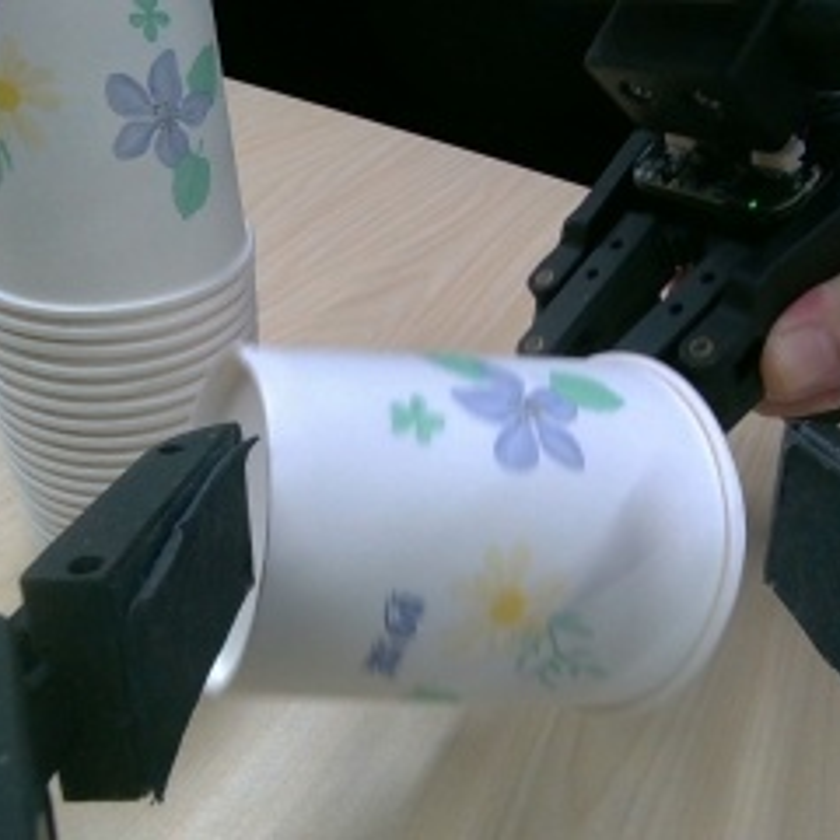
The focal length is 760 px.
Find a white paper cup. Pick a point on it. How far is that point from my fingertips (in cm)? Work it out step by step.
Where the fingertips would meet: pixel (502, 471), depth ≈ 11.4 cm
White paper cup: pixel (502, 533), depth ≈ 11.9 cm
Forward = object depth − fingertip depth = 11.9 − 11.4 = 0.5 cm
Right of the fingertips ≈ 0.0 cm
Down from the fingertips ≈ 1.0 cm
Total distance = √(forward² + right² + down²) = √(0.5² + 0.0² + 1.0²) = 1.1 cm
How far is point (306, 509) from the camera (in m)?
0.111
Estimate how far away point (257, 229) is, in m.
0.425
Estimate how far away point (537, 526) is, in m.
0.121
